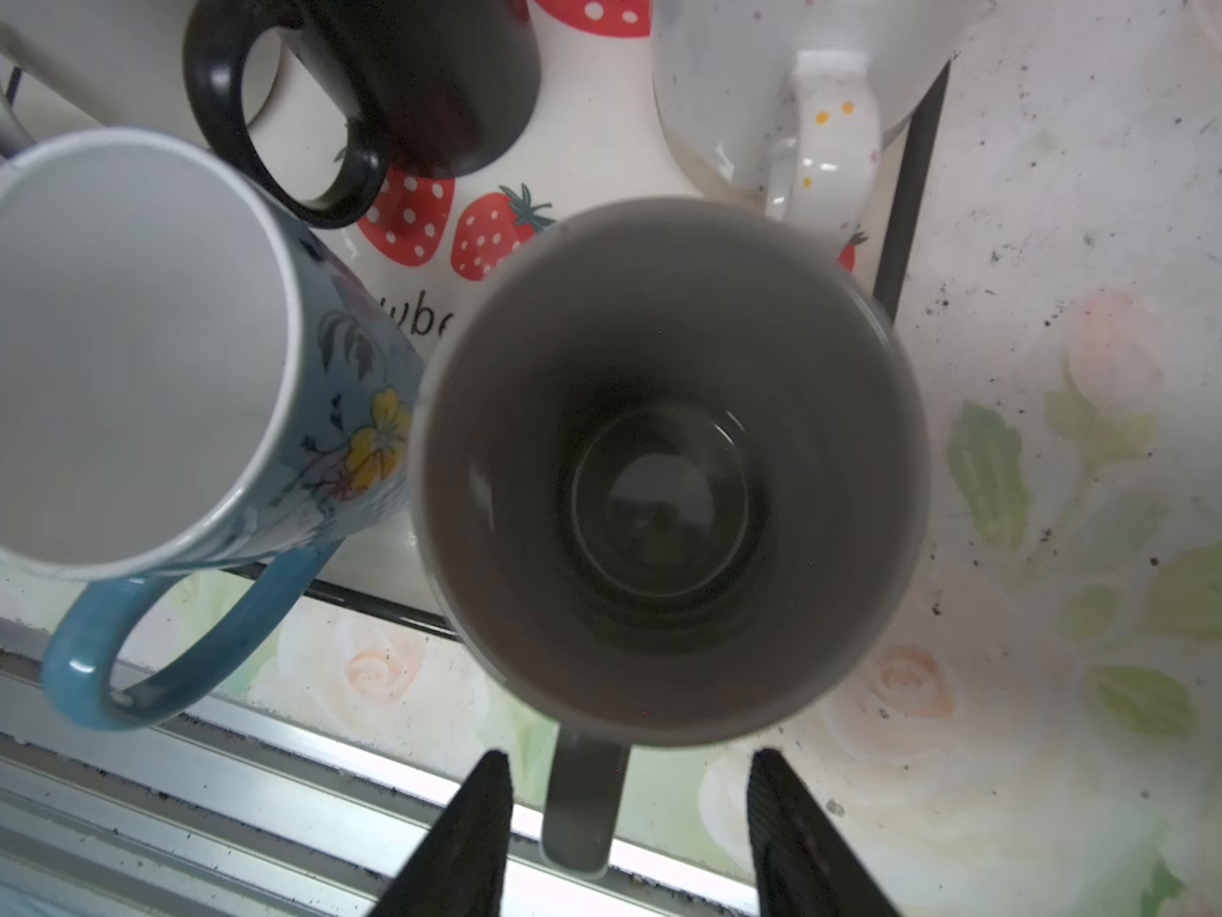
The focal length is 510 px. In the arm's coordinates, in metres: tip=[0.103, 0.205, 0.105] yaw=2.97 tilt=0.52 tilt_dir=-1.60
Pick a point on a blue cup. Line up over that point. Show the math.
Blue cup: at (100, 350)
Spot straight below the gripper: (645, 642)
Gap right in the image ≈ -0.127 m
Gap up in the image ≈ 0.083 m
Image right, in the arm's axes = (cos(yaw), sin(yaw)) = (cos(2.97), sin(2.97)) = (-0.985, 0.171)
Image up, in the arm's axes = (-sin(yaw), cos(yaw)) = (-0.171, -0.985)
Move = gap right × image right + gap up × image up = -0.127 × (-0.985, 0.171) + 0.083 × (-0.171, -0.985) = (0.111, -0.103) m
Goal = tip + move = (0.103, 0.205) + (0.111, -0.103) = (0.214, 0.102) m
Distance to move = √(0.111² + (-0.103)²) = 0.151 m
Lined up already (within 0.02 m)? 0.151 ≥ 0.02, so no
